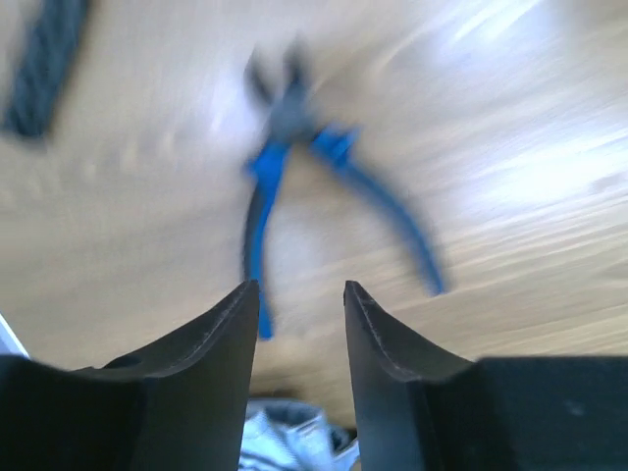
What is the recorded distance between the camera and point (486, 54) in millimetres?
185

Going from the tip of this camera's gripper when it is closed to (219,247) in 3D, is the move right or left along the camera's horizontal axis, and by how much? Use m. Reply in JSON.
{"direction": "left", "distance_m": 0.049}

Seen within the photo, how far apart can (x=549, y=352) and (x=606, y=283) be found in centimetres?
5.6

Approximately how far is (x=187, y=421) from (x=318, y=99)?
0.164 m

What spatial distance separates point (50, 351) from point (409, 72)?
274 millimetres

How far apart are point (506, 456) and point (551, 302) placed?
243 millimetres

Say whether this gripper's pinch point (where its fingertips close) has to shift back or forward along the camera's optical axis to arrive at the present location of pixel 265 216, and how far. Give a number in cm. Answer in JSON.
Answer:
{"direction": "forward", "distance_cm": 6.5}

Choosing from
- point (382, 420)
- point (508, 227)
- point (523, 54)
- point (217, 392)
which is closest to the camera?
point (382, 420)

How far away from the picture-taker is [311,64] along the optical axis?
187 mm

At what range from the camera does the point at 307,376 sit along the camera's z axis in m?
0.253

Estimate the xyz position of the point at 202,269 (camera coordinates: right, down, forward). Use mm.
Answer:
(-67, 17, 225)

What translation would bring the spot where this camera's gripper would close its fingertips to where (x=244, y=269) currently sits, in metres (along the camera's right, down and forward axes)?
(-0.036, -0.002, 0.076)

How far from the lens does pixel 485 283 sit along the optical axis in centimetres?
22.9

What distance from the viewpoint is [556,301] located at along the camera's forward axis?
0.234 meters

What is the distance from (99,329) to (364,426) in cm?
21.3

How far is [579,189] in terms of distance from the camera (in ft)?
0.686

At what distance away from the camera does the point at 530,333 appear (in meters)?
0.242

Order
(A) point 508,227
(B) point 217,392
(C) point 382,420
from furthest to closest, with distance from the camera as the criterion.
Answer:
(A) point 508,227, (B) point 217,392, (C) point 382,420

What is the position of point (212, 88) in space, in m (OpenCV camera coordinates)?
(-0.052, -0.075, 0.190)

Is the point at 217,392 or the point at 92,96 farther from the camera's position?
the point at 92,96

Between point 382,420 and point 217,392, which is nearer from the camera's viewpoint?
point 382,420

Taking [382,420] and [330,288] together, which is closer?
[382,420]

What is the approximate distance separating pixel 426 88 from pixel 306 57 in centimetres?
6.1

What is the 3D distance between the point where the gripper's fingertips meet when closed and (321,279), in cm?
7.9

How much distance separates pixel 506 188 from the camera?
20.9cm

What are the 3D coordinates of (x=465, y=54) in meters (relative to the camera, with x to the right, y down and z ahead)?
(0.072, -0.090, 0.185)

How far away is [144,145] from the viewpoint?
200 mm
